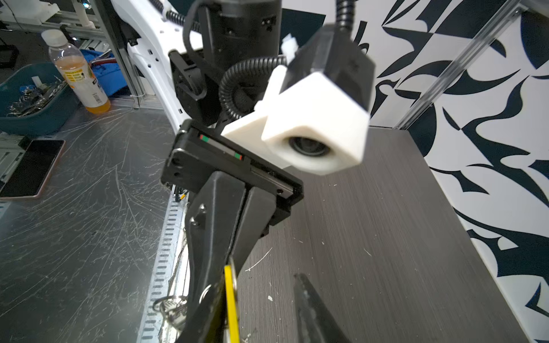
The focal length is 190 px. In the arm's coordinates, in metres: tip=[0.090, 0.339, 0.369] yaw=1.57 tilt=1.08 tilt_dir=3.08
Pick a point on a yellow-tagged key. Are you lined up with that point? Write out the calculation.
Yellow-tagged key: pixel (231, 304)
Spot straight below the gripper: (240, 308)
Error right in the image ~ -0.013 m
Error up in the image ~ -0.009 m (measured in the arm's xy plane; from this camera angle, the point appears above the landing spot)
Image right, in the arm's axes = (cos(yaw), sin(yaw)) = (cos(1.57), sin(1.57)) = (0.001, 1.000)
Image up, in the arm's axes = (-sin(yaw), cos(yaw)) = (-1.000, 0.001)
Move = error right * image right + error up * image up = -0.013 * (0.001, 1.000) + (-0.009) * (-1.000, 0.001) = (0.009, -0.013) m
New position = tip + move = (0.090, 0.339) + (0.009, -0.013) = (0.099, 0.326) m
Distance to move = sqrt(0.009**2 + (-0.013)**2) = 0.016 m
Lined up (within 0.02 m)? 0.016 < 0.02, so yes
